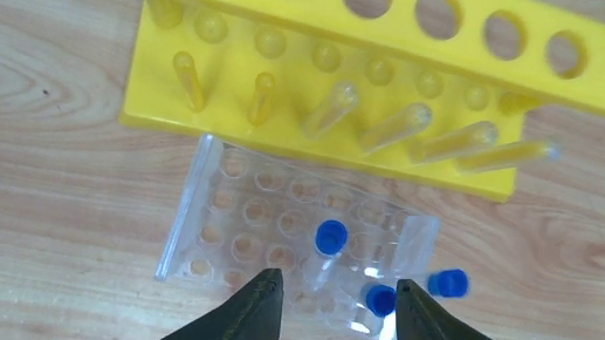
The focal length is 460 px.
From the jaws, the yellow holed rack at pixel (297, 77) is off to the left as seen in the photo.
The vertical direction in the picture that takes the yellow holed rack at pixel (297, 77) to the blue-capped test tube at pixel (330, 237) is down.
